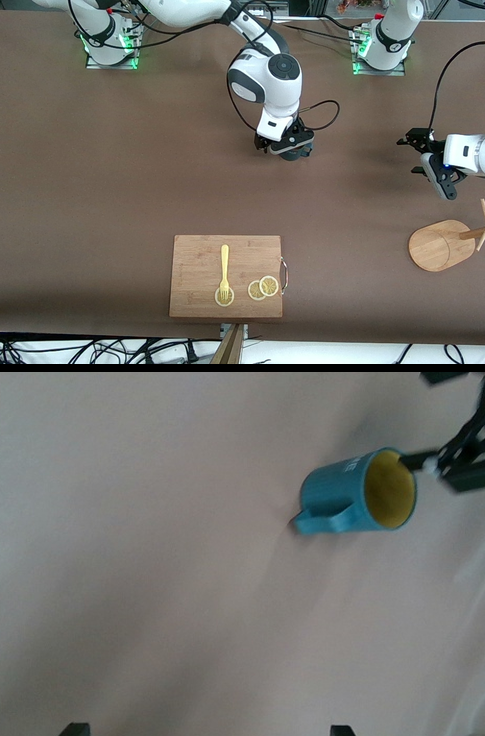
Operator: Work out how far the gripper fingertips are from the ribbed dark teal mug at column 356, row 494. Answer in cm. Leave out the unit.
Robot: 28.5
